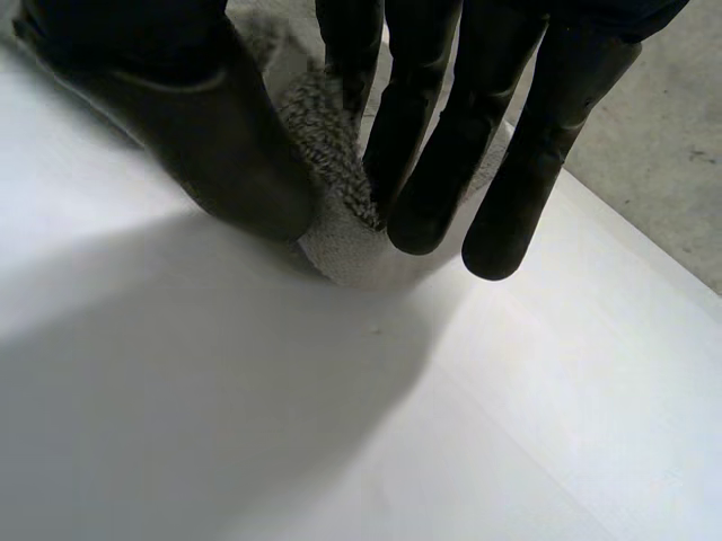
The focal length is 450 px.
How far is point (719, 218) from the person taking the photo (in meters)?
0.539

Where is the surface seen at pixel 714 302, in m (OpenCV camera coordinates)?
(0.427, 0.043, 0.526)

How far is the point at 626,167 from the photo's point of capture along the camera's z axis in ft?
1.871

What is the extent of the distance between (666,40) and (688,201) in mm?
194

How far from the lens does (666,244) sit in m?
0.574

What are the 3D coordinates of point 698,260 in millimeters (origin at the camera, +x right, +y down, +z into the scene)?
(437, -8, 563)

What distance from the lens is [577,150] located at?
59.1cm

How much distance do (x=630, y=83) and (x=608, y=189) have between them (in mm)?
131

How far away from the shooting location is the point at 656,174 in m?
0.557

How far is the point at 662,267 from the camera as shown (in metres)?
0.518

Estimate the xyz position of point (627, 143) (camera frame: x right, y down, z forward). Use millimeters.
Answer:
(345, -157, 562)

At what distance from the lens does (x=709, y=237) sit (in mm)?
550

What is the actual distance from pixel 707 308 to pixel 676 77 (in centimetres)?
27.1

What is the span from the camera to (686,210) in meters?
0.552

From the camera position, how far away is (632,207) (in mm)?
581
